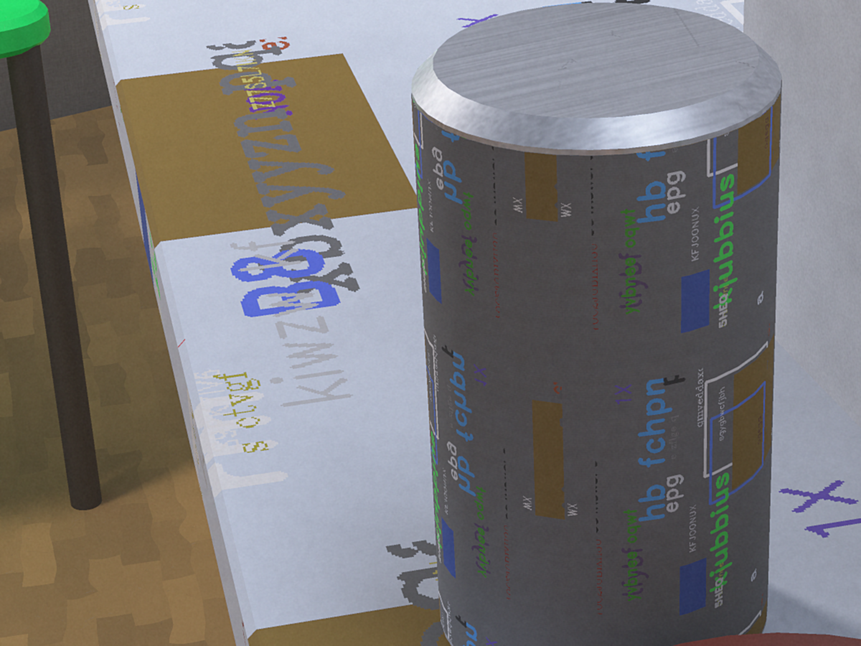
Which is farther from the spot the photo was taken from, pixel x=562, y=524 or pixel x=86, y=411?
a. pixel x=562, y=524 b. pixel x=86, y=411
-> b. pixel x=86, y=411
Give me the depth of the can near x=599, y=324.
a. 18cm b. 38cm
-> b. 38cm
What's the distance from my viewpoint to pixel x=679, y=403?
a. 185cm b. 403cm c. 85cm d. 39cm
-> d. 39cm
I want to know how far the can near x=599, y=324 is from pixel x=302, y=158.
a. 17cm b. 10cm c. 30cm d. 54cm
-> c. 30cm
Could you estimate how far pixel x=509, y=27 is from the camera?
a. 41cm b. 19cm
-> a. 41cm
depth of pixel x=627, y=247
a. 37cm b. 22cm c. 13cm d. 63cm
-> a. 37cm
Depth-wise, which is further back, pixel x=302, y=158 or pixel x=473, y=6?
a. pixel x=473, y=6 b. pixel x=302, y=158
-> a. pixel x=473, y=6
